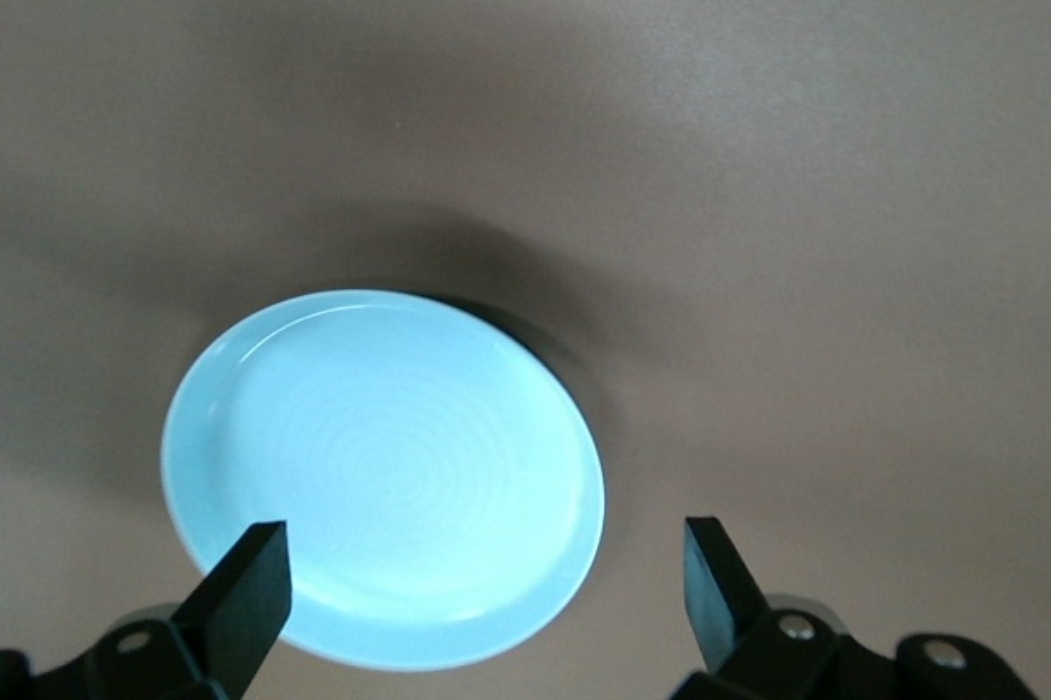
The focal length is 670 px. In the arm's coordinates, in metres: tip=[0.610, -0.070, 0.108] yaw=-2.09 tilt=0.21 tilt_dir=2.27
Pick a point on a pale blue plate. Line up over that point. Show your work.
Pale blue plate: at (425, 458)
Spot straight below the gripper: (518, 359)
Offset right in the image ≈ -0.042 m
Offset up in the image ≈ -0.051 m
Image right, in the arm's axes = (cos(yaw), sin(yaw)) = (cos(-2.09), sin(-2.09)) = (-0.496, -0.868)
Image up, in the arm's axes = (-sin(yaw), cos(yaw)) = (0.868, -0.496)
Move = offset right × image right + offset up × image up = -0.042 × (-0.496, -0.868) + (-0.051) × (0.868, -0.496) = (-0.023, 0.062) m
Goal = tip + move = (0.610, -0.070) + (-0.023, 0.062) = (0.587, -0.008) m
Length of the move = √((-0.023)² + 0.062²) = 0.066 m
Already lined up (within 0.02 m)? 0.066 ≥ 0.02, so no
